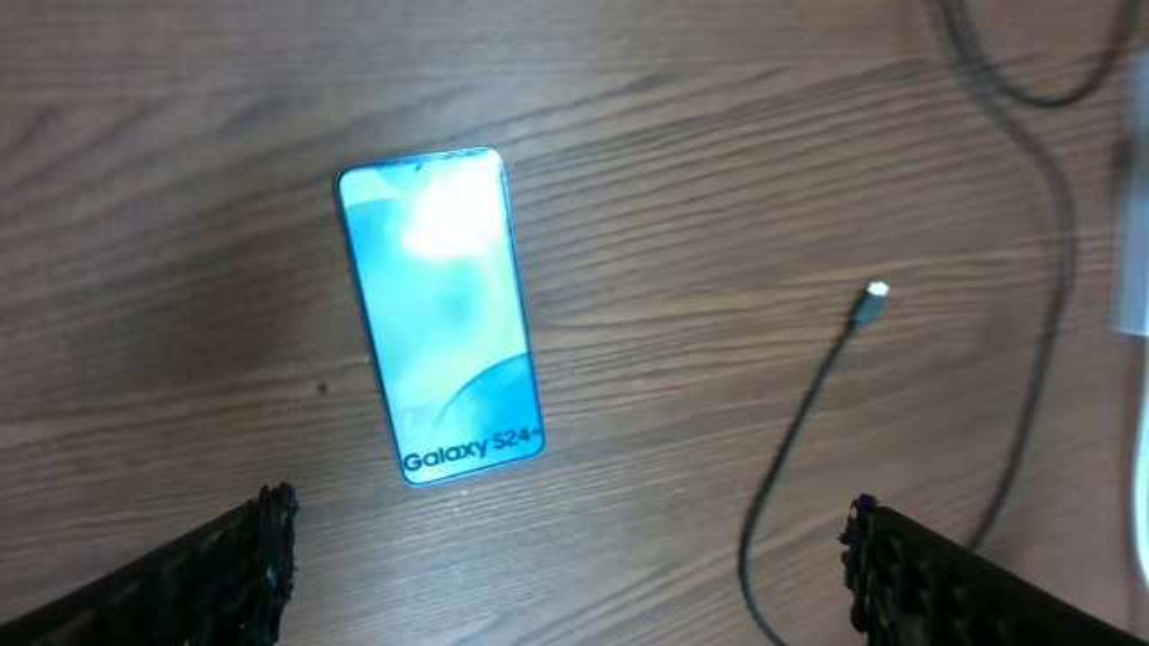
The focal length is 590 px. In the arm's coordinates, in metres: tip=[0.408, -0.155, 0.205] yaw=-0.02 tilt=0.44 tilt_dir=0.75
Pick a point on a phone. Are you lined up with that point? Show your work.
Phone: pixel (424, 205)
Where the gripper would land: (444, 332)
Offset right in the image ≈ -0.008 m
Offset up in the image ≈ 0.060 m
Image right, in the arm's axes = (cos(yaw), sin(yaw)) = (cos(-0.02), sin(-0.02)) = (1.000, -0.020)
Image up, in the arm's axes = (-sin(yaw), cos(yaw)) = (0.020, 1.000)
Move = offset right × image right + offset up × image up = -0.008 × (1.000, -0.020) + 0.060 × (0.020, 1.000) = (-0.007, 0.060) m
Target = tip + move = (0.408, -0.155) + (-0.007, 0.060) = (0.401, -0.095) m
Distance to move = √((-0.007)² + 0.060²) = 0.060 m
Lined up (within 0.02 m)? 0.060 ≥ 0.02, so no
